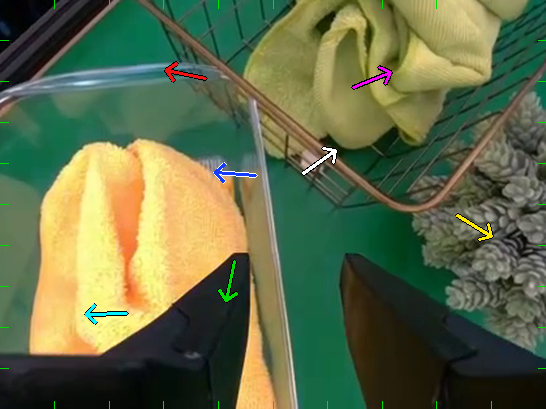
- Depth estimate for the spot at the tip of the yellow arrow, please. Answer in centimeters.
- 23.0cm or so.
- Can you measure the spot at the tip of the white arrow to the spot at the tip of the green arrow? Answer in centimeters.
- My estimate is 29.4cm.
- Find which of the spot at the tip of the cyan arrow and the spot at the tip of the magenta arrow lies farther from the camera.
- The spot at the tip of the magenta arrow is further away.
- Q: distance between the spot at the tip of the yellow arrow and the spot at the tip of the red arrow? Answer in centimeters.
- Roughly 20.7cm in a straight line.
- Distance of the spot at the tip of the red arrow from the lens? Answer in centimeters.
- I'd estimate 25.3cm.
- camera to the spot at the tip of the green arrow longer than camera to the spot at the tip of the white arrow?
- no
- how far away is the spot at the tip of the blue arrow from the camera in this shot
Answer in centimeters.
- Somewhere near 33.1cm.
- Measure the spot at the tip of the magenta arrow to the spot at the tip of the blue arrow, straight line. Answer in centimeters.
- Around 14.6cm.
